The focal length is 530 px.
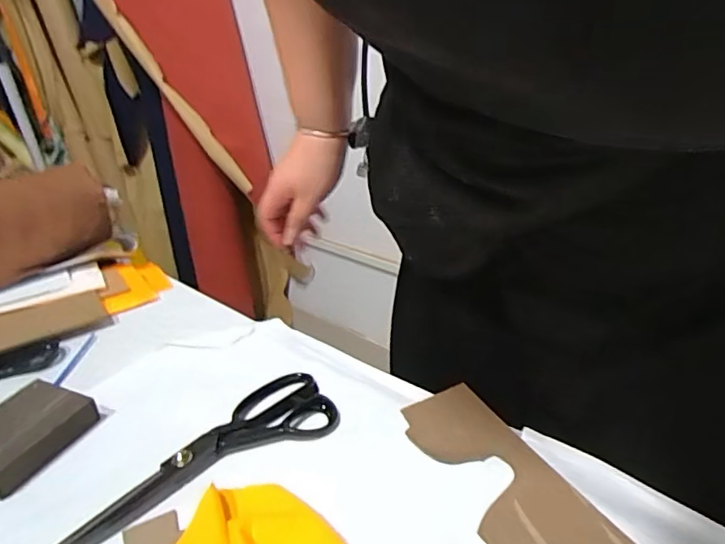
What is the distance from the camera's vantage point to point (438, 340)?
52.7 centimetres

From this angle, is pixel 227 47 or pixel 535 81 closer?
pixel 535 81

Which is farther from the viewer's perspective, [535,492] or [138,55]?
[138,55]

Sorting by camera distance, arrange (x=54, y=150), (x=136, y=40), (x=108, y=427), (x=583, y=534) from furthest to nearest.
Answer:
(x=54, y=150) → (x=136, y=40) → (x=108, y=427) → (x=583, y=534)

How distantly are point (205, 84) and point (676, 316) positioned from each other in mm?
1392

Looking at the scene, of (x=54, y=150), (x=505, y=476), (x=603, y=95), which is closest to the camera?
(x=603, y=95)

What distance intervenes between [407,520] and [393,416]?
0.346 feet

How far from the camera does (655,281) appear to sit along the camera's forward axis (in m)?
0.353

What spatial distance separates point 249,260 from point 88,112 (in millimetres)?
667

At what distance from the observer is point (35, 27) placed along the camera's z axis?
5.389 feet

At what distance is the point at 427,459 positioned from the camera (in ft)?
1.338

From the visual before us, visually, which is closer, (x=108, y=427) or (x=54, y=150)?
(x=108, y=427)

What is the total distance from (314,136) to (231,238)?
1.308 meters

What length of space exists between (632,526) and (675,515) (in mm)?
31

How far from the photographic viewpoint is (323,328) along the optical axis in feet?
5.780

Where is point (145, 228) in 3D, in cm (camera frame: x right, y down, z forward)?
(-70.9, -13.5, 176.2)

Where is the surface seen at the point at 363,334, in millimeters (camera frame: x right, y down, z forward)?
(5, 209, 1705)

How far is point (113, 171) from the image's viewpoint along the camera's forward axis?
176.3cm

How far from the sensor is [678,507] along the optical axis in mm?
348

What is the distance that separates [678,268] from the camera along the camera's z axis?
1.121 feet

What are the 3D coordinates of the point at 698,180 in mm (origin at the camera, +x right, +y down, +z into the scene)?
(188, -49, 301)

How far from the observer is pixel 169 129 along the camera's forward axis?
5.280 ft

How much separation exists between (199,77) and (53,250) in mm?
842
